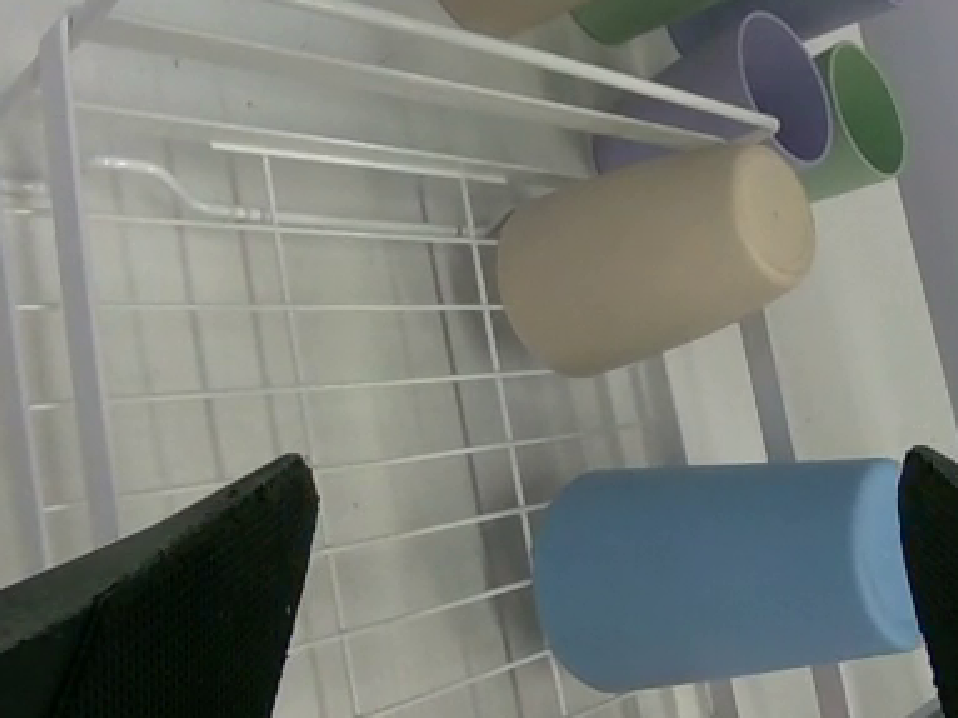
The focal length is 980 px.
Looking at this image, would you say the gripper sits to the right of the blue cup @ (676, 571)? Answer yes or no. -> no
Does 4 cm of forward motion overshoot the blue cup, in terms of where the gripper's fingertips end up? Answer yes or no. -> no
